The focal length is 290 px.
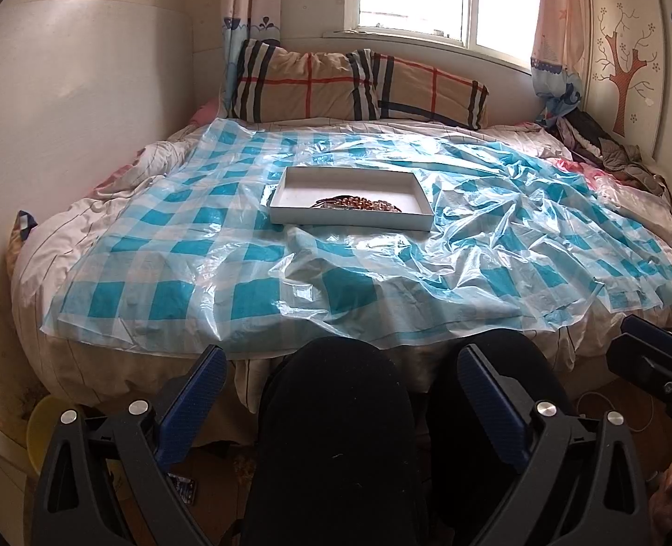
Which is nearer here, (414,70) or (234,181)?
(234,181)

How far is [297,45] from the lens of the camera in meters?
1.046

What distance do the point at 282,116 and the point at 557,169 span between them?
106.6cm

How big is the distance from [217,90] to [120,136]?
0.667 metres

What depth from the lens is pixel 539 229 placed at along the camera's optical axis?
19.54 inches

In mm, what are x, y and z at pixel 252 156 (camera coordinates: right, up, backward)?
(-245, 338, -769)

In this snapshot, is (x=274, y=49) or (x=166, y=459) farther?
(x=274, y=49)

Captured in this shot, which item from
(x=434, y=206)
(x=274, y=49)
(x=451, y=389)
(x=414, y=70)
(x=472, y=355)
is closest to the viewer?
(x=472, y=355)

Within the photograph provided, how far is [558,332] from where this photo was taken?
29.9 centimetres

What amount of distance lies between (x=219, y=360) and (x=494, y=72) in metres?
1.719

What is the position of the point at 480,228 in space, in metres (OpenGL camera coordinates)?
(0.269, 0.082, -0.485)

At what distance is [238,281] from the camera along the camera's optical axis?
1.141 feet

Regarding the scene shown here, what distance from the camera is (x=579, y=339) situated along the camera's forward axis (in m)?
0.288

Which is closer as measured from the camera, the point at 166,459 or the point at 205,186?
the point at 166,459

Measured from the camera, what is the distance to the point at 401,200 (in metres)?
0.582

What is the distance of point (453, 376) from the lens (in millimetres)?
260

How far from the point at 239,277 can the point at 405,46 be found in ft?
4.525

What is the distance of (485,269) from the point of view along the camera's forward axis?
0.376 meters

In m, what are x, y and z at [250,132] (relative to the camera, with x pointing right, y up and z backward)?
(-0.316, 0.517, -0.937)

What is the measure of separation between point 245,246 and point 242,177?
0.283 m

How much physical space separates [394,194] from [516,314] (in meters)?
0.384

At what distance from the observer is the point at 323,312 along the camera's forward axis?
0.322 meters

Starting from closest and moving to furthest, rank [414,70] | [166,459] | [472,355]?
1. [166,459]
2. [472,355]
3. [414,70]
